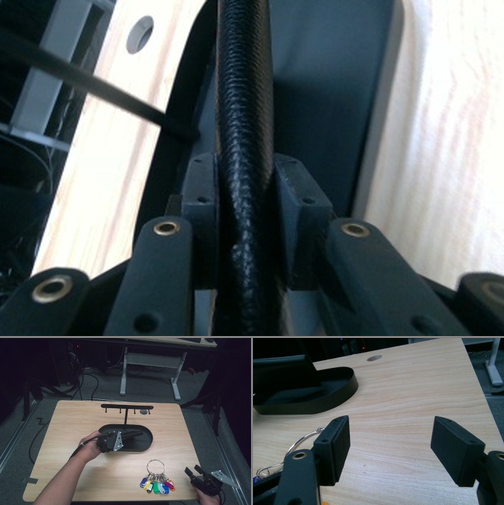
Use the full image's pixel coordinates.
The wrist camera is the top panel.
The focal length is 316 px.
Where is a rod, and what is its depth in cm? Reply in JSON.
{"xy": [242, 96], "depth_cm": 10.6}
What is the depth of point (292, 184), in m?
0.09
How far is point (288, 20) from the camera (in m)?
0.24
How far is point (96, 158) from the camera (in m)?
0.38
